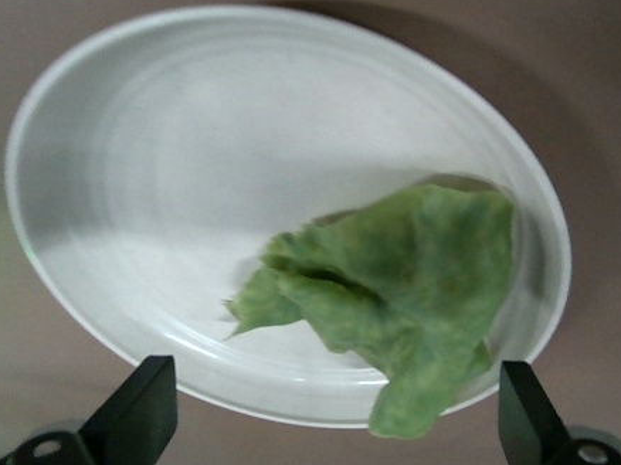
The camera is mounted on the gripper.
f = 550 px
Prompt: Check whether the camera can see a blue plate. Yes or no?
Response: no

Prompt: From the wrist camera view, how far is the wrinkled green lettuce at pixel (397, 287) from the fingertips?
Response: around 4 centimeters

